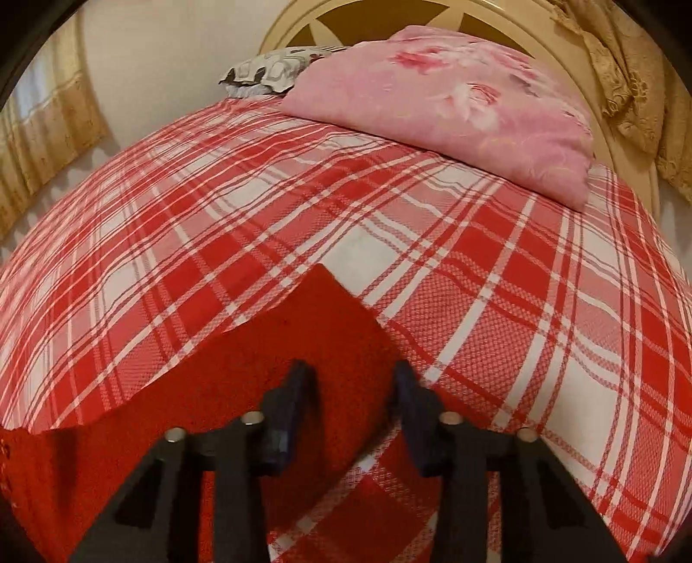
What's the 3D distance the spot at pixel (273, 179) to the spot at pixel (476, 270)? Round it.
Just about 22 centimetres.
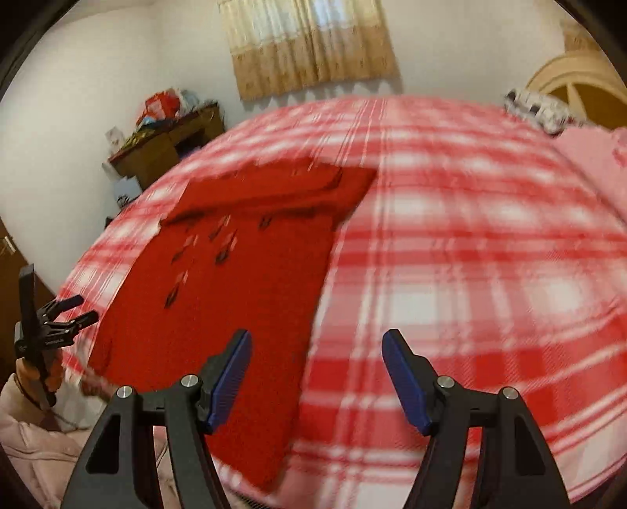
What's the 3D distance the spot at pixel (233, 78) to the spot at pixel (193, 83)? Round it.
Just about 53 centimetres.
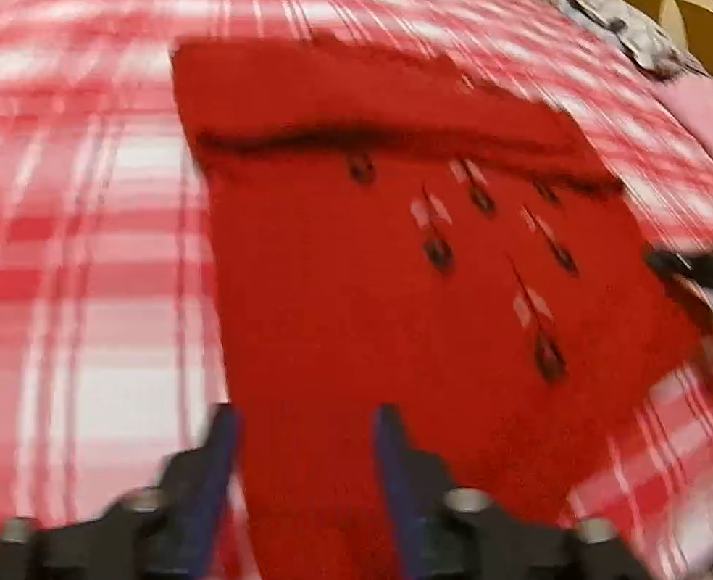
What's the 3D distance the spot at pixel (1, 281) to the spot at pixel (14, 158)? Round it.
Just about 11 centimetres.
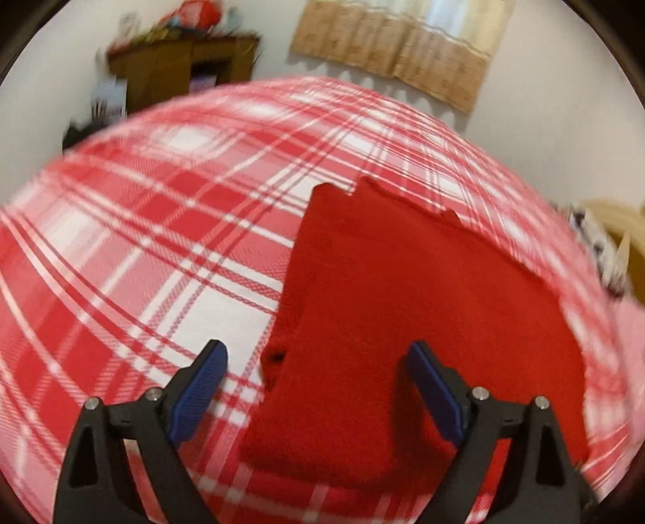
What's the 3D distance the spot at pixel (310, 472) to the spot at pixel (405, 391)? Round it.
Just about 6 centimetres.
